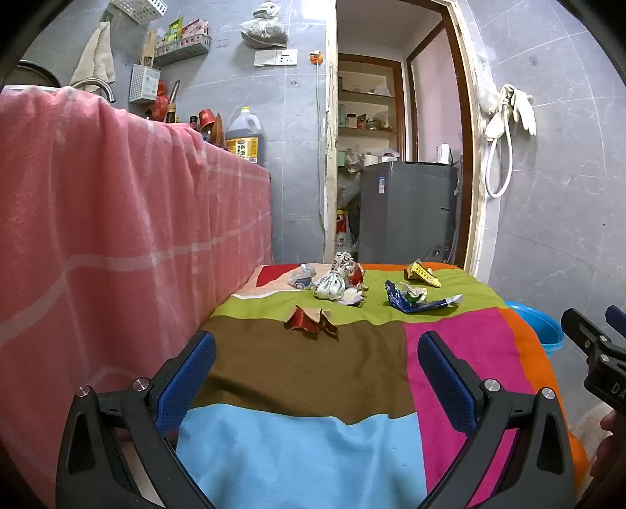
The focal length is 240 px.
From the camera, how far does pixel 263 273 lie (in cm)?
48.6

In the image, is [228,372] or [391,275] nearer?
[228,372]

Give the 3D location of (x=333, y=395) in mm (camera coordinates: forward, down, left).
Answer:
(192, 118, -17)

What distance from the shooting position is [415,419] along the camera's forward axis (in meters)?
0.16

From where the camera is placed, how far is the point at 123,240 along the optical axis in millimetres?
122

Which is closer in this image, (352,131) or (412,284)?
(412,284)

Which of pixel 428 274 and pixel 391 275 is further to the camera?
pixel 391 275

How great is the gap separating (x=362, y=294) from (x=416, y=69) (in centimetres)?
225.0

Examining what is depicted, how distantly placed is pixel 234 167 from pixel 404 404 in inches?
16.27

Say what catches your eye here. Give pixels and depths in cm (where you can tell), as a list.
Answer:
- colourful patchwork cloth [305,368]: 22.3 cm
- grey appliance [407,212]: 127.7 cm
- blue plastic bucket [540,325]
- yellow packet [421,274]: 42.2 cm
- blue foil packet [397,298]: 35.7 cm
- white crumpled wrapper [337,284]: 38.1 cm

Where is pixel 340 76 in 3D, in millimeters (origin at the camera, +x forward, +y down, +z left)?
(1804, -1816, -252)

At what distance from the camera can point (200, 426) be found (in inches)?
5.72

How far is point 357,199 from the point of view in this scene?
177.7 cm

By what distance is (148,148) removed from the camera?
13.7cm

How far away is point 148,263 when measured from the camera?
14.8 cm

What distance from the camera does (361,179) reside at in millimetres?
1644

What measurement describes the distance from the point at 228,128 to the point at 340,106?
5.217 ft

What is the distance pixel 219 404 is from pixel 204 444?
0.140ft
